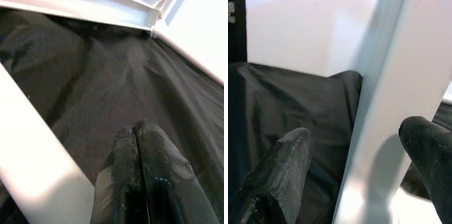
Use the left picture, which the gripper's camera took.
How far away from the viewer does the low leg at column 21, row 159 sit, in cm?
It's 11.5 cm away.
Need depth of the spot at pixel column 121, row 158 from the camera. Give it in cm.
Close to 6.7 cm.
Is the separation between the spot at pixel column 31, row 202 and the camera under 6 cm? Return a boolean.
false
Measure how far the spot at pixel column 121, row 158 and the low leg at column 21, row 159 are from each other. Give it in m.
Roughly 0.075 m in a straight line.
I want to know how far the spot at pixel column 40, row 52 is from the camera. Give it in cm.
20.2 cm or so.
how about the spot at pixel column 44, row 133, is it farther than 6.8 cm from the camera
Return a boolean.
true
